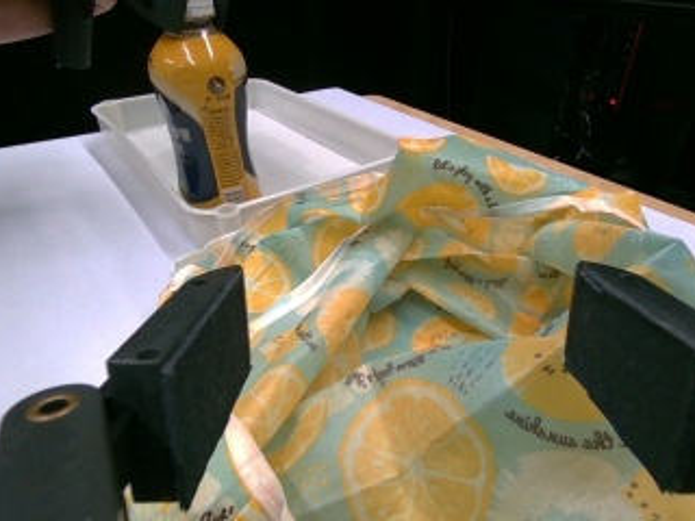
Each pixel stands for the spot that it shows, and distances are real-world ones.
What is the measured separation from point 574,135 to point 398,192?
182.1cm

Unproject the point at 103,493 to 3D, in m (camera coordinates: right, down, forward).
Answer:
(-0.025, 0.024, 0.049)

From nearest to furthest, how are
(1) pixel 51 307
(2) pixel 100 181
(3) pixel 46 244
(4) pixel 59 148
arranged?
(1) pixel 51 307 < (3) pixel 46 244 < (2) pixel 100 181 < (4) pixel 59 148

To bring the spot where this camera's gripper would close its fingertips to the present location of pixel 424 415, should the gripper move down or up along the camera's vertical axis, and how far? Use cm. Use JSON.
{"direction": "down", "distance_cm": 4.3}

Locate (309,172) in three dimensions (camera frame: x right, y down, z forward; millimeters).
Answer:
(-37, -87, 467)

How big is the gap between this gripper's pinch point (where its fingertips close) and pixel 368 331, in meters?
0.15

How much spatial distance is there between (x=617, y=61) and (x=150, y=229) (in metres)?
1.98

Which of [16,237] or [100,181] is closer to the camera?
[16,237]

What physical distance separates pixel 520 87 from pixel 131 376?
1.73 meters

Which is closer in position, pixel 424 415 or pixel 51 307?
pixel 424 415

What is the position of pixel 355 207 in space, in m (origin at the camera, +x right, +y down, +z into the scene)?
(0.005, -0.029, 0.261)

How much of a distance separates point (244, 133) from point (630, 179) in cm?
190.7

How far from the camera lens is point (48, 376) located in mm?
257

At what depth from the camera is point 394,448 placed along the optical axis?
15.0 cm

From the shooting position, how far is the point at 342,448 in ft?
0.51

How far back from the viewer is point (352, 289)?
22.0 centimetres

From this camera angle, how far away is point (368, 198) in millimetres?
259

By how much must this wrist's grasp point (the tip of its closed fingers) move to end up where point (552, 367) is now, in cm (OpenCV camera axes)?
(4.0, 2.2, 0.9)

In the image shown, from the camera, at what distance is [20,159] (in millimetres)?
498

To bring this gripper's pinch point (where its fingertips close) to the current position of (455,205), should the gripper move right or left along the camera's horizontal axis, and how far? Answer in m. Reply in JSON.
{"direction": "right", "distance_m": 0.043}

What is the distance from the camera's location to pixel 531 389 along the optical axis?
13.4 centimetres

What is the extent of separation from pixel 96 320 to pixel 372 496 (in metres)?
0.22

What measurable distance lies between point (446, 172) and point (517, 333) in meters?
0.09

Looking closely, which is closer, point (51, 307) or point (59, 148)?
point (51, 307)

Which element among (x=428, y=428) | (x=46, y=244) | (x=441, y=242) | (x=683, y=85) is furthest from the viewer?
(x=683, y=85)

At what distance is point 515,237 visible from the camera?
246 mm

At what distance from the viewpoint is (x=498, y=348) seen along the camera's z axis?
14.3 cm
